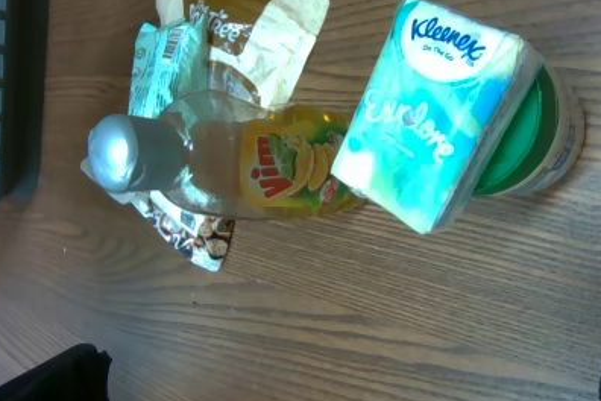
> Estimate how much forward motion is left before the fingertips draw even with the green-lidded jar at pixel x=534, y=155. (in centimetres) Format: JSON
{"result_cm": 10.7}
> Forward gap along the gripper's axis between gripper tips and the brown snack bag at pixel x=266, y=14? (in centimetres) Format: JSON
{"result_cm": 29.5}
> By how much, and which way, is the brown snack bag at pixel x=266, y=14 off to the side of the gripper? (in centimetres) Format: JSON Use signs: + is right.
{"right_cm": -7.3}
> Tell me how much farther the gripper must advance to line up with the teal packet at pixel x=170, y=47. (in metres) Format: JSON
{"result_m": 0.282}
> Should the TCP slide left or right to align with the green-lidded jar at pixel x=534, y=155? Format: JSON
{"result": "right"}
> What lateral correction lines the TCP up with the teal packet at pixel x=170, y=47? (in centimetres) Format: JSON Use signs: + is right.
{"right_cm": -14.0}
